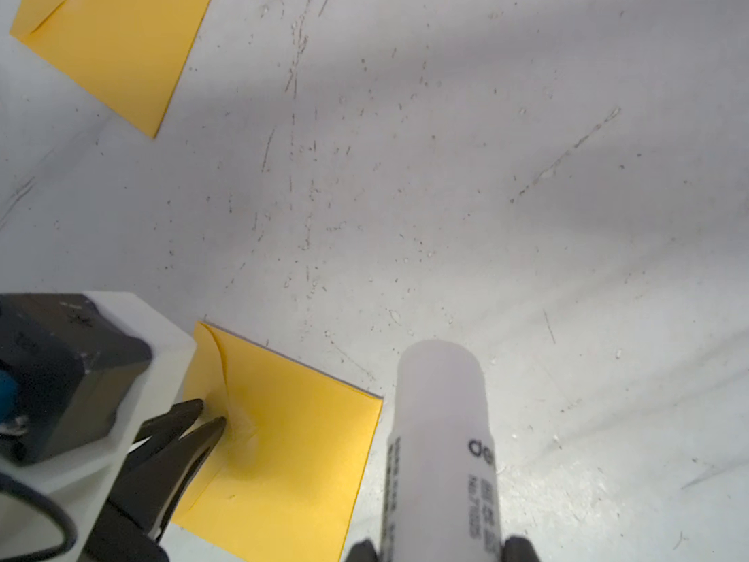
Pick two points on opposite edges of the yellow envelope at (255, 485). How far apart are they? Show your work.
True size ≈ 10.9 cm
Edges: (237, 555), (290, 360)
Size in pixels = √((290 - 237)² + (555 - 360)²) = 202 px
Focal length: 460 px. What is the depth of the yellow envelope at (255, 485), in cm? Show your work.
Distance from the camera = focal length · true size / size in pixels = 460 · 10.9 / 202 = 24.8 cm
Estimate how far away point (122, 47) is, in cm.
24.1
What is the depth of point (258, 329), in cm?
23.6
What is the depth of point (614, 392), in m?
0.195
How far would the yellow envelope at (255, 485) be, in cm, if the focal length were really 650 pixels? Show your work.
Distance from the camera = focal length · true size / size in pixels = 650 · 10.9 / 202 = 35.1 cm
